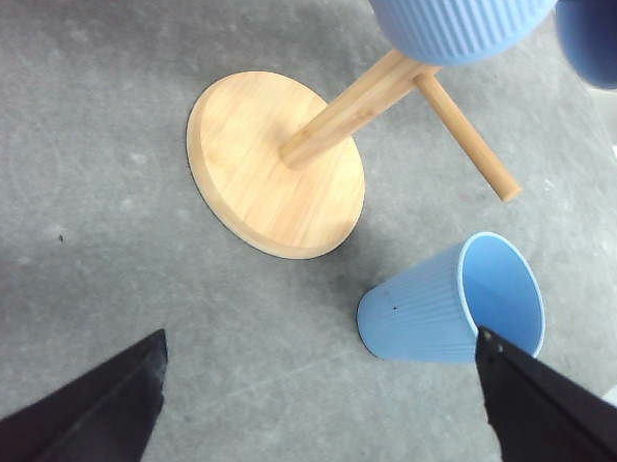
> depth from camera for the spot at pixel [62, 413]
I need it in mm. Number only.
85
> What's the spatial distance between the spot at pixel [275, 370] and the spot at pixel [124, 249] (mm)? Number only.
121
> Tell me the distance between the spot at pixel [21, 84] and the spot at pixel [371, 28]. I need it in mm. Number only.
343
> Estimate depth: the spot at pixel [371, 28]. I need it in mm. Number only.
496
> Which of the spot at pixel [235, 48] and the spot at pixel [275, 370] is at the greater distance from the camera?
spot at pixel [235, 48]
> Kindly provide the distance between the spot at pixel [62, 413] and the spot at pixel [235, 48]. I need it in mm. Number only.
347
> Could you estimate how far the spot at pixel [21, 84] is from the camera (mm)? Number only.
279
